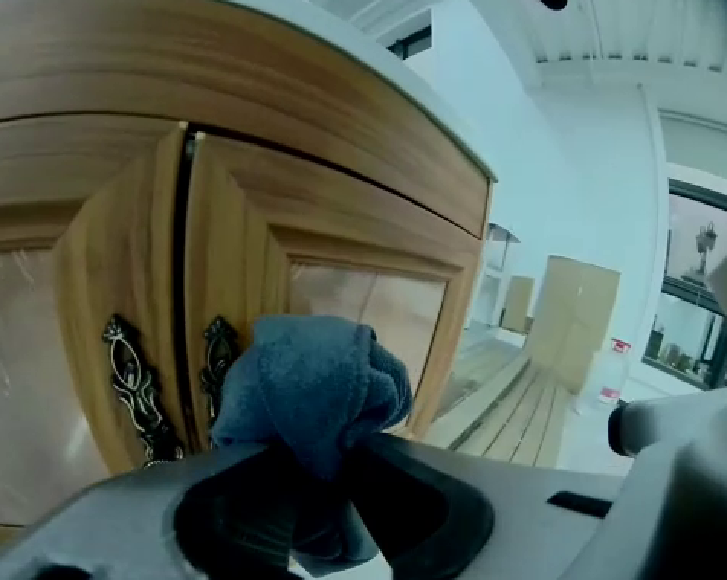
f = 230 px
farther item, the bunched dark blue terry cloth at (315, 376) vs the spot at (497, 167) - The spot at (497, 167).
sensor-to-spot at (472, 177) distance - 22.0 centimetres.
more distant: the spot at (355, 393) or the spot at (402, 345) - The spot at (402, 345).
